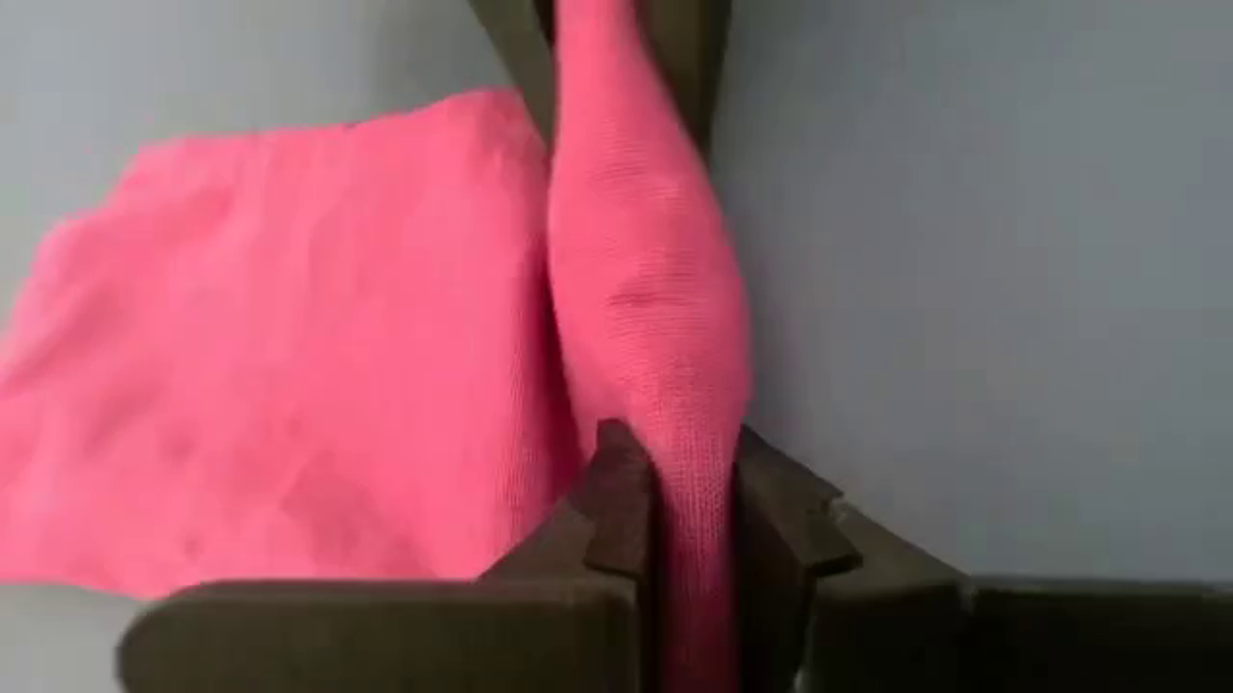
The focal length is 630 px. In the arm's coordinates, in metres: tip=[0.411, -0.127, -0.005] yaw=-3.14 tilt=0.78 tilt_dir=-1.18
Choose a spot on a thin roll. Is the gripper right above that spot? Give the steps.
Thin roll: pixel (648, 330)
Spot straight below the gripper: (696, 474)
Offset right in the image ≈ 0.001 m
Offset up in the image ≈ 0.017 m
Image right, in the arm's axes = (cos(yaw), sin(yaw)) = (cos(-3.14), sin(-3.14)) = (-1.000, -0.002)
Image up, in the arm's axes = (-sin(yaw), cos(yaw)) = (0.002, -1.000)
Move = offset right · image right + offset up · image up = 0.001 · (-1.000, -0.002) + 0.017 · (0.002, -1.000) = (-0.001, -0.017) m
New position = tip + move = (0.411, -0.127) + (-0.001, -0.017) = (0.410, -0.144) m
Length of the move = √((-0.001)² + (-0.017)²) = 0.017 m
Lined up (within 0.02 m)? 0.017 < 0.02, so yes
